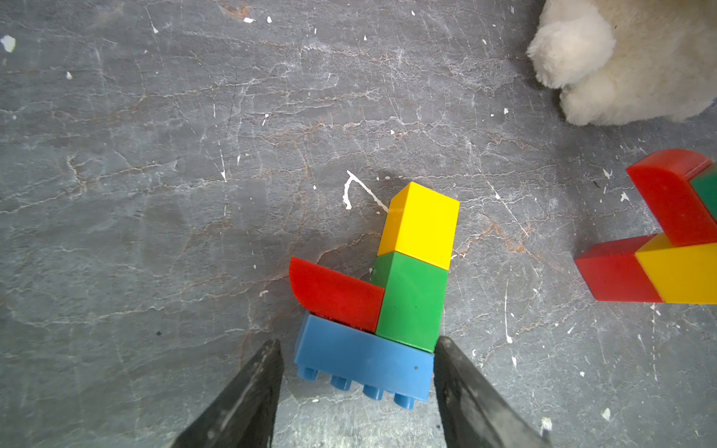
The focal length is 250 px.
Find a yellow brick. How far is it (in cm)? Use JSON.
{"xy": [419, 230], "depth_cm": 13.5}
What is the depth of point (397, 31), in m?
0.211
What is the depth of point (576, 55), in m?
0.185
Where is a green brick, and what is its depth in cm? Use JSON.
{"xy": [414, 282], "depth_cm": 12.7}
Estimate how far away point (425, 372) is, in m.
0.119
